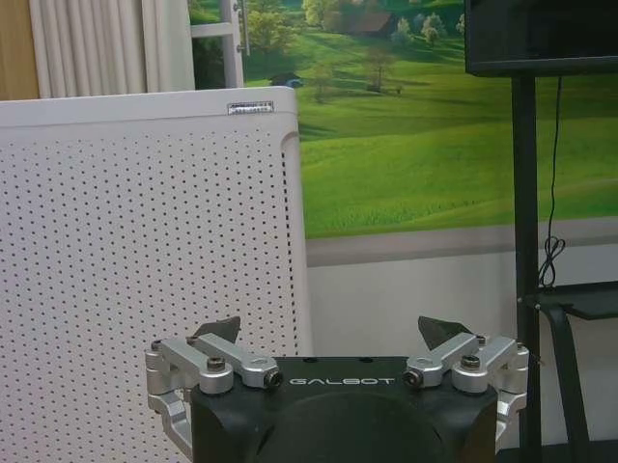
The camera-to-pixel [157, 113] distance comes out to five hundred eighty-four millimetres.
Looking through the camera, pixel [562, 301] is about nine hundred sixty-four millimetres away.
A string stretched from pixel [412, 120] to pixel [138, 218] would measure eight hundred thirty-two millimetres.
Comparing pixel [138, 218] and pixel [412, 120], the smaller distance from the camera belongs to pixel [138, 218].
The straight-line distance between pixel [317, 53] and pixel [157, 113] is six hundred sixty millimetres.
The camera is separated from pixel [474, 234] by one thousand one hundred forty-four millimetres.
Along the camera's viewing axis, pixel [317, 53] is one thousand eighty-eight millimetres out.
